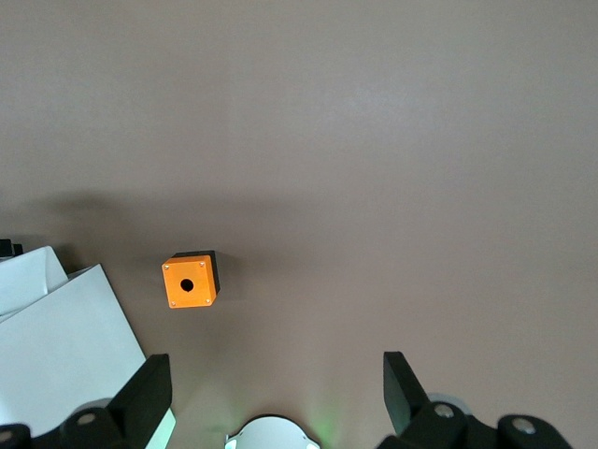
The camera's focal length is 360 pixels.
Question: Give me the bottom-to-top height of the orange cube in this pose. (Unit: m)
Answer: It's 0.062 m tall.

